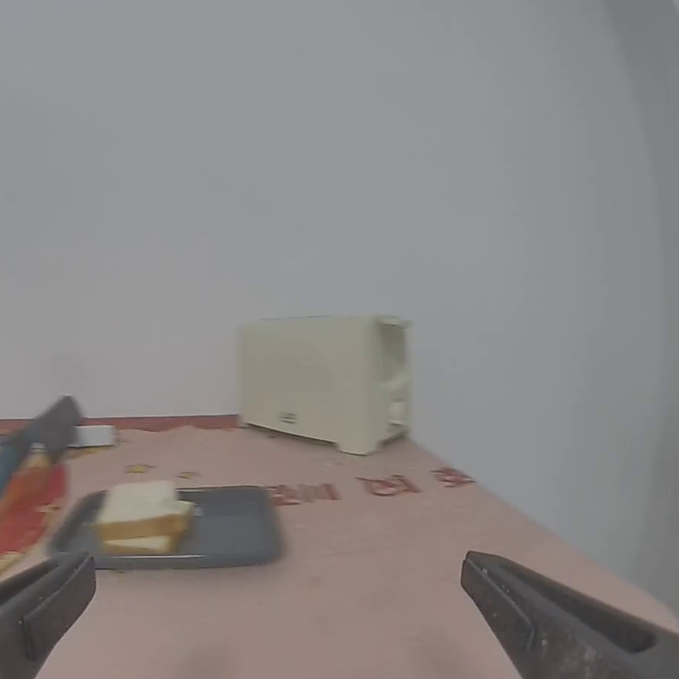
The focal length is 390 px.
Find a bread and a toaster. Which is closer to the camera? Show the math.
Bread: pixel (143, 507), depth ≈ 25.3 cm
Toaster: pixel (324, 378), depth ≈ 46.3 cm
Comparison: 25.3 < 46.3
Closer: bread
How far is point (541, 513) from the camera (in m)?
0.681
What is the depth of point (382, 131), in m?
0.663
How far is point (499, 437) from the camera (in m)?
0.674
